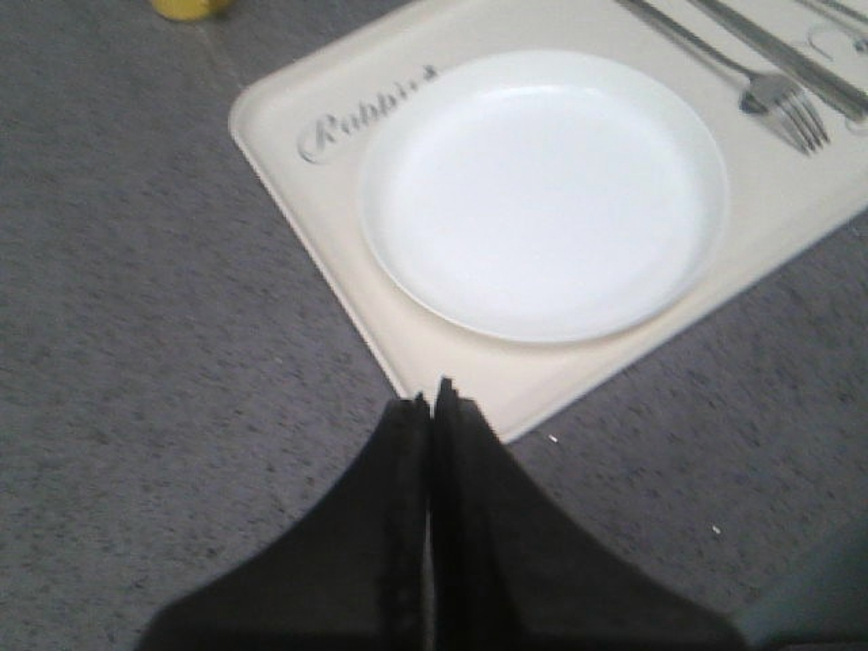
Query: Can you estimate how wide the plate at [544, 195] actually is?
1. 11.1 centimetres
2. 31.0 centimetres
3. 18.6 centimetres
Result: 3
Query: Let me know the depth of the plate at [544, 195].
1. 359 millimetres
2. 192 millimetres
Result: 1
